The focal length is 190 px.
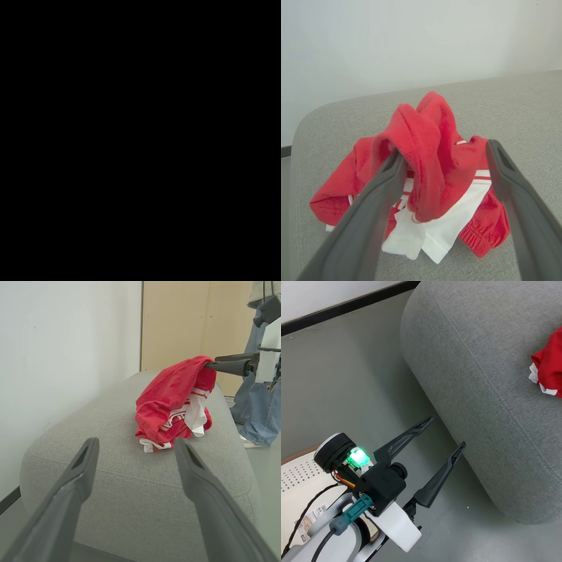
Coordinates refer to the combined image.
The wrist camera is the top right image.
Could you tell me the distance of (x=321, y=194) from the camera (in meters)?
0.189

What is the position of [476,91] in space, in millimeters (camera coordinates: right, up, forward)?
(147, 131, 515)

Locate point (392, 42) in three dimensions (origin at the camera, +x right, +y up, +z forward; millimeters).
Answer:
(-95, 331, 692)

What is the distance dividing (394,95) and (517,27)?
26.19 inches

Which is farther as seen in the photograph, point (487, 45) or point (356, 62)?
point (487, 45)

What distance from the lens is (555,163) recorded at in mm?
327

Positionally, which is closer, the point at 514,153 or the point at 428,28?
the point at 514,153

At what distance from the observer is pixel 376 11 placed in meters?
0.618

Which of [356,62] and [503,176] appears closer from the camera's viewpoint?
[503,176]

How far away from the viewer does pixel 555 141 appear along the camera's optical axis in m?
0.371

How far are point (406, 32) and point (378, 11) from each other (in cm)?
10.6

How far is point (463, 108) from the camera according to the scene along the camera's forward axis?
44.5 cm

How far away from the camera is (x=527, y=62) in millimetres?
942

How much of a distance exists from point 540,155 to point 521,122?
99 mm

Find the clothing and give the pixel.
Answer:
(430, 156)

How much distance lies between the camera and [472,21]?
72.3 centimetres

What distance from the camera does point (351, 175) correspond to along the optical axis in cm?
19.6

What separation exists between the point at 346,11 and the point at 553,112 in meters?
0.632
